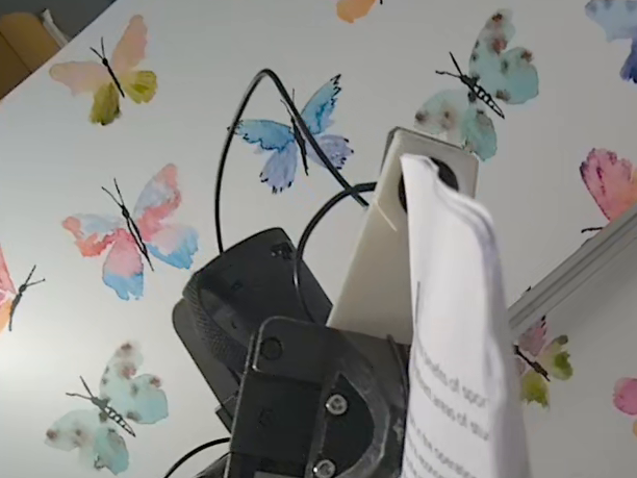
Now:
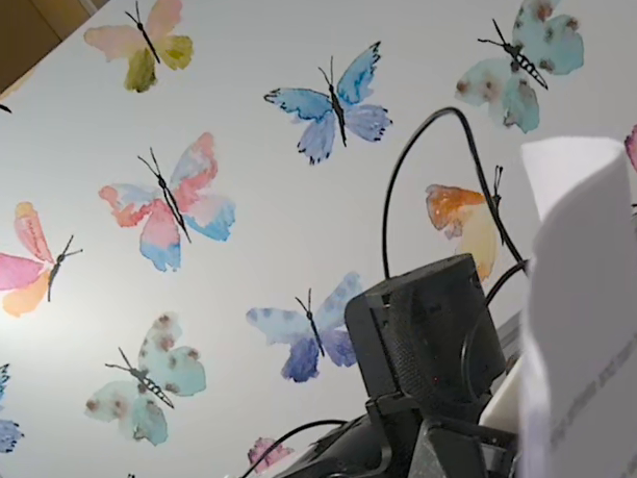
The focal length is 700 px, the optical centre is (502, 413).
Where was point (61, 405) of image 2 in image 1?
[21, 435]
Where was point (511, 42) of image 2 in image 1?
[468, 73]
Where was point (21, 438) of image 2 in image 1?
out of view
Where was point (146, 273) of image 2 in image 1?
[108, 301]
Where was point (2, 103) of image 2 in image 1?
out of view
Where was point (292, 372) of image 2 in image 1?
hidden
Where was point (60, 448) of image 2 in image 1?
out of view
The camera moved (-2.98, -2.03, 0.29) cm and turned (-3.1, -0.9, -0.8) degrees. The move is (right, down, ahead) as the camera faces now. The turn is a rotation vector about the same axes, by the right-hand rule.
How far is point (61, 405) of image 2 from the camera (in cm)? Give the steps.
Match in image 1: (21, 435)
Lens distortion: small
Without the rotation = (21, 435) rotated by (3.1, 0.9, 0.8) degrees = (37, 391)
Shift in x = 37 - 61 = -24 px
Pixels from centre = 37 - 502 = -465 px
Depth = (focal length * move right - pixels from centre * move ahead) / shift = (700 * (-2.98) - (-465) * 0.29) / (-24) = (-2086 - (-134.85)) / (-24) = -1951.15 / (-24) = 81.3 cm
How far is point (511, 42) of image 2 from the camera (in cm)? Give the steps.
Match in image 1: (468, 73)
Lens distortion: small, but non-square pixels can throw off triangulation
Depth by eye ≈ 75.7 cm
